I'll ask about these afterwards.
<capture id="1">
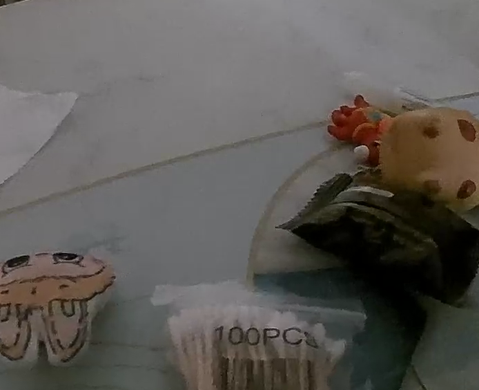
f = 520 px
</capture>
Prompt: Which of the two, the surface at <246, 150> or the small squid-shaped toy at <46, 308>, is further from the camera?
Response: The surface at <246, 150>

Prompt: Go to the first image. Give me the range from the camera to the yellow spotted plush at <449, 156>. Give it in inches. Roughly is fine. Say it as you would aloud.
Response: Eight inches

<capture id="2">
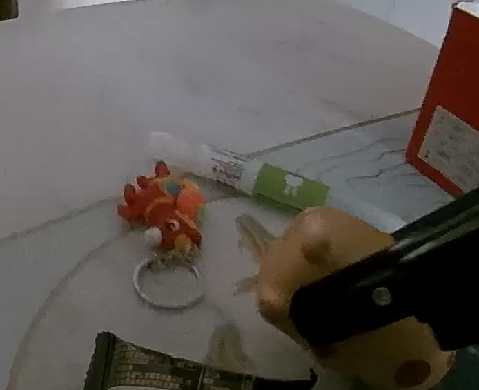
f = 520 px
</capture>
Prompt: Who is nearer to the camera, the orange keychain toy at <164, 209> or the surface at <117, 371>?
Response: The surface at <117, 371>

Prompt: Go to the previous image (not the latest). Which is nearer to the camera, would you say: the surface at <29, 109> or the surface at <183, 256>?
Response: The surface at <183, 256>

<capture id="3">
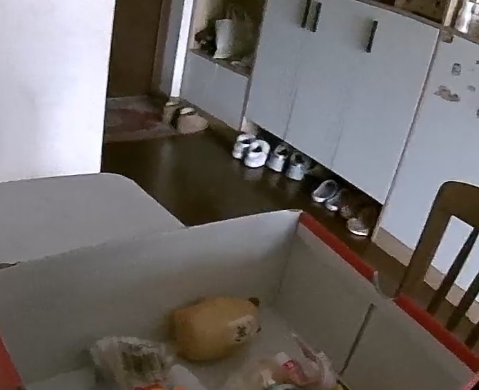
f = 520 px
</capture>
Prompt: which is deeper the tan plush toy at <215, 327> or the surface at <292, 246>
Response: The surface at <292, 246>

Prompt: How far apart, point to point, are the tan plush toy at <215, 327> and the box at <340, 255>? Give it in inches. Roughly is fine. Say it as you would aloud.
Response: Five inches

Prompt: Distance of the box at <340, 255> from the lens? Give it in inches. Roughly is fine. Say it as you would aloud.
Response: Sixteen inches

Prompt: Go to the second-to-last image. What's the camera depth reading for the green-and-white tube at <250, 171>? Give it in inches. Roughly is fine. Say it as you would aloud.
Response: Ten inches

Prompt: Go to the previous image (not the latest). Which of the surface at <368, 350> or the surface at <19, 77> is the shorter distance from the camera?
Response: The surface at <368, 350>

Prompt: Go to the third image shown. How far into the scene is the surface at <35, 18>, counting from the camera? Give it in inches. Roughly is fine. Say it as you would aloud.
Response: Forty-six inches

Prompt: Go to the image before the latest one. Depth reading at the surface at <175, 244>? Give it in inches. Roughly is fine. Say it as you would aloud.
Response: Nine inches

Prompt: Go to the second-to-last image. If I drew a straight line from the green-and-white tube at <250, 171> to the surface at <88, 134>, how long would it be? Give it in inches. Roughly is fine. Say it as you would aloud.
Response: Four inches

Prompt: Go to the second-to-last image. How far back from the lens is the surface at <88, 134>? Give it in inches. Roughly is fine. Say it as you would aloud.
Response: Eleven inches

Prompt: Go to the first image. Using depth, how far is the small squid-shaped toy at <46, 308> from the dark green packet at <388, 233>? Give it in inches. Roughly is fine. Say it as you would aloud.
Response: Five inches

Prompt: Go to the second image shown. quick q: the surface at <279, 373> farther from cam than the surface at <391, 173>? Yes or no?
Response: No

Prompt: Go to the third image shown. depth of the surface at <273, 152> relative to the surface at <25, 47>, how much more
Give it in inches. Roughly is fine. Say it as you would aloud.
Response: Fifty-nine inches

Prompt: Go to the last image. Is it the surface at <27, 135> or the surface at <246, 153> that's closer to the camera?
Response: The surface at <27, 135>

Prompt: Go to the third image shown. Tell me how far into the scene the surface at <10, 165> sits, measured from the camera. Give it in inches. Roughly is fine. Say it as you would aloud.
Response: Fifty-one inches

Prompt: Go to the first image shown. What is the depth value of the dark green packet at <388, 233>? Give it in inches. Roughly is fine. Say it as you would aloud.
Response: Eight inches

